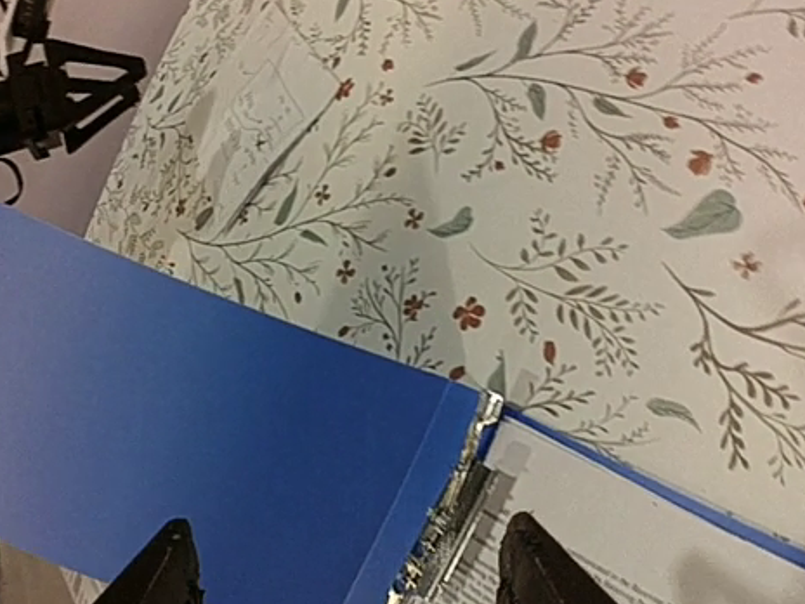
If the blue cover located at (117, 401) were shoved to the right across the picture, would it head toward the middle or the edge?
the middle
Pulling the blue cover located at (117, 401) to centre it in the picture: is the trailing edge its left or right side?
left
